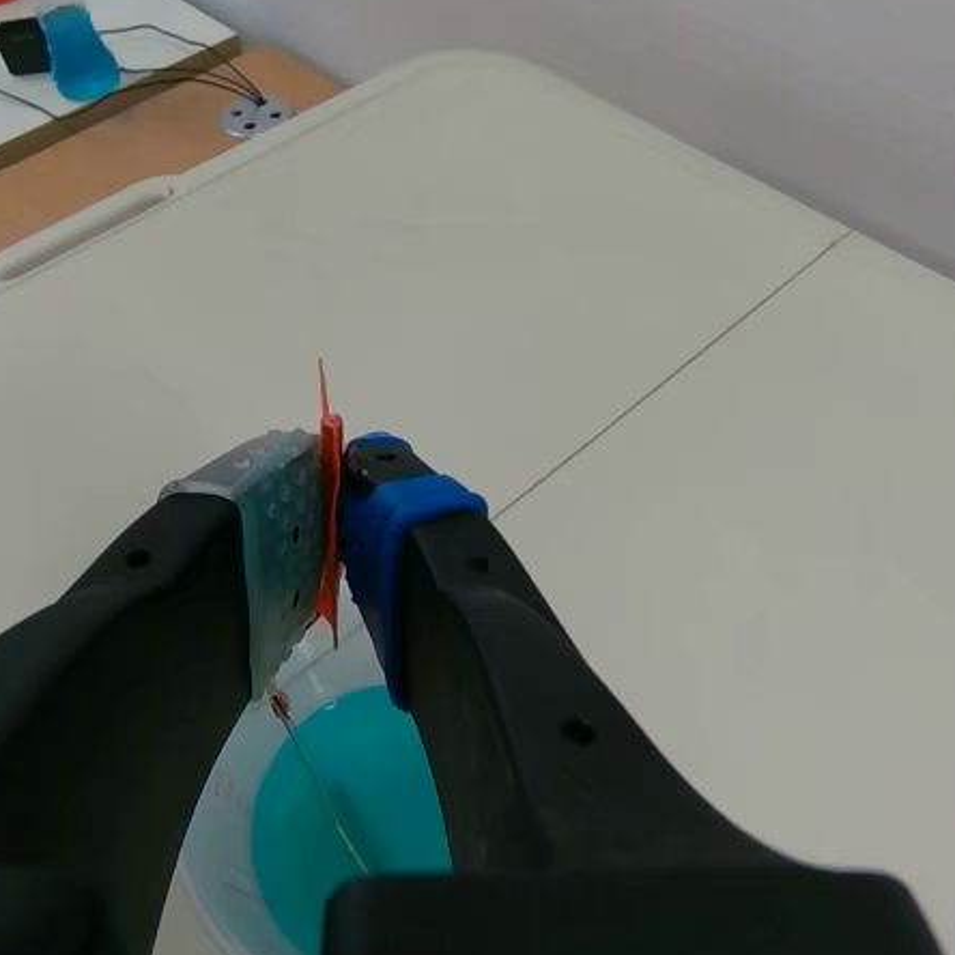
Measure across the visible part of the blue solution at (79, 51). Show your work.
Actual span ≈ 5.9 cm
Edges: (49, 64), (101, 43)
Span in pixels = √((101 − 49)² + (64 − 43)²) = 56 px
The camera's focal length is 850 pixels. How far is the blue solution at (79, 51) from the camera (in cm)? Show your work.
Depth = focal length × actual span / span in pixels = 850 × 5.9 / 56 = 89.6 cm
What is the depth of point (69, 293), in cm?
40.4
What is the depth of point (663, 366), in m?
0.35
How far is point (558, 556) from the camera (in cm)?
30.6
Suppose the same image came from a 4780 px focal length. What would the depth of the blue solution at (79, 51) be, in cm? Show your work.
Depth = focal length × actual span / span in pixels = 4780 × 5.9 / 56 = 503.6 cm
